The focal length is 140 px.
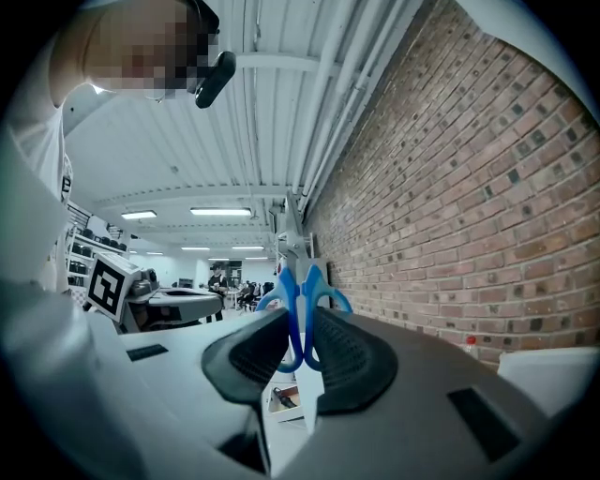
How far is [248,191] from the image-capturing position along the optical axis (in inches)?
91.59

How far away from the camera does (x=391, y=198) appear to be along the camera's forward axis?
78.5 centimetres

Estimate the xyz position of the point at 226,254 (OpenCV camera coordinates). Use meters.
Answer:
(-2.424, 0.529, 4.196)

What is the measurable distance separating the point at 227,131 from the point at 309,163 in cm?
113.3

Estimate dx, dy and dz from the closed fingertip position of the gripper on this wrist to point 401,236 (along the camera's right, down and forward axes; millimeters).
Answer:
(580, -61, 612)

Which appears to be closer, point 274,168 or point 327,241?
point 327,241

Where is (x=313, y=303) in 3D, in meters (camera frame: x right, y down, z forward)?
(0.009, 0.051, 0.104)

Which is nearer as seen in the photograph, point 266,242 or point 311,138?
point 311,138

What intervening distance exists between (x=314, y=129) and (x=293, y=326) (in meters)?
1.60

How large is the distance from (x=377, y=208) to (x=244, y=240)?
151.81 inches

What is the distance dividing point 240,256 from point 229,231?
926 millimetres

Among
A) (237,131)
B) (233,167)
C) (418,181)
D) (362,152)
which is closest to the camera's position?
(418,181)

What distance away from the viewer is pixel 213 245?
3.96m

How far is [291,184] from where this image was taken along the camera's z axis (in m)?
2.50

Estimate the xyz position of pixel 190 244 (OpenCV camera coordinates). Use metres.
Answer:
(-3.611, 0.201, 3.897)

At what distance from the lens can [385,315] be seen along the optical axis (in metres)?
0.80

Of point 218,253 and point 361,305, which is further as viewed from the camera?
point 218,253

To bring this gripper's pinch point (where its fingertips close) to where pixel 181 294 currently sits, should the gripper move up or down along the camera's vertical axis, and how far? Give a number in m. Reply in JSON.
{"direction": "down", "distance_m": 0.038}

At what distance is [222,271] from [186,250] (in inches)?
61.51

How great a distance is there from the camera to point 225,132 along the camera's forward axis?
54.98 inches

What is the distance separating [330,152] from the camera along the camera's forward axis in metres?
1.38

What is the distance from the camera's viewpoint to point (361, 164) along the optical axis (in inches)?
42.51

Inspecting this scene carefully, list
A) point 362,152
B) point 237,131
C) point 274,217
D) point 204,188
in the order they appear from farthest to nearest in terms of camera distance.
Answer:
1. point 274,217
2. point 204,188
3. point 237,131
4. point 362,152

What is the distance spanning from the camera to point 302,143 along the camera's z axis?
130.3 centimetres

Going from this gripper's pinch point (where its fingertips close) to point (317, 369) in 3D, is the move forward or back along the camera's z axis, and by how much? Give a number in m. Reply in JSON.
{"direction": "back", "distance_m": 0.019}

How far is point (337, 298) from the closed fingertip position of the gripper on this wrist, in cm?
3.6

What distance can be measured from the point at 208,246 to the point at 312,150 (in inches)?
160.40
